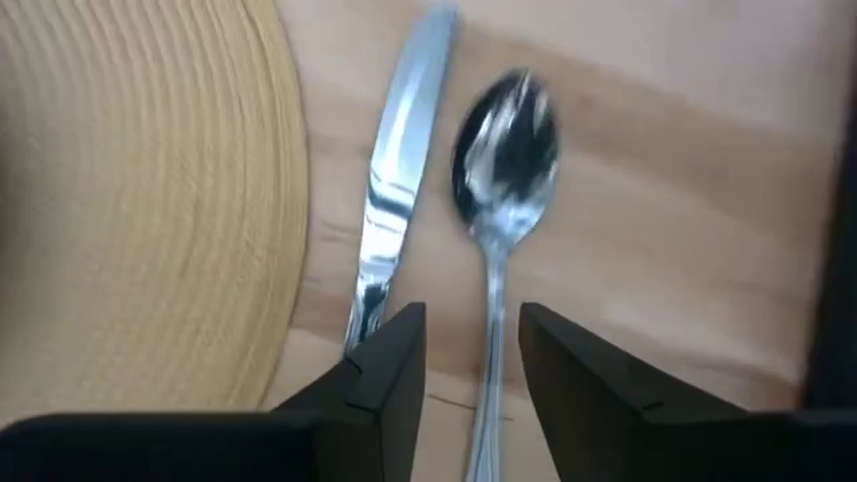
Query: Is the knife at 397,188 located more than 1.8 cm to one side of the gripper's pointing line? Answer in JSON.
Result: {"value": true}
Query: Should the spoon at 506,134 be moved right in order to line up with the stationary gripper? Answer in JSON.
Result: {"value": false}
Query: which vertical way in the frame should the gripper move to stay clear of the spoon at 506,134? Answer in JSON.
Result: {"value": "down"}
